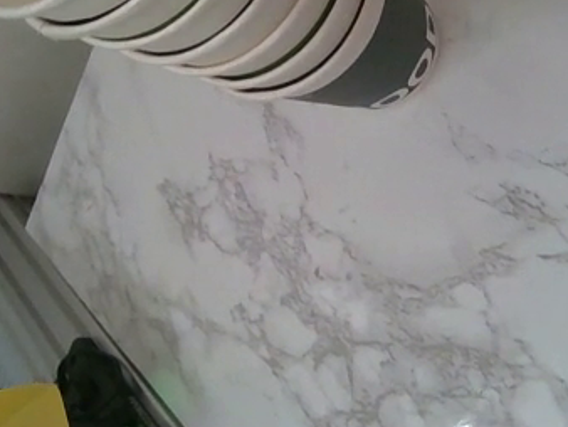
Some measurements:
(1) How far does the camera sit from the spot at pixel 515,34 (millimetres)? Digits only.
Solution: 293
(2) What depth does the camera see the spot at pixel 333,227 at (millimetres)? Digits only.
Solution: 355
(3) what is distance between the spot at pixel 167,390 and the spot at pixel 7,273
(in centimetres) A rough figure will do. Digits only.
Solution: 25
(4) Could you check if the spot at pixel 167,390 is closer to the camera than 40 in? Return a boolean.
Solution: true
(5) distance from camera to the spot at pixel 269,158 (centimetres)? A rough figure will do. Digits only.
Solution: 40
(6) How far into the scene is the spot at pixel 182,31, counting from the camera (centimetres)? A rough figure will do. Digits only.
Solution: 19
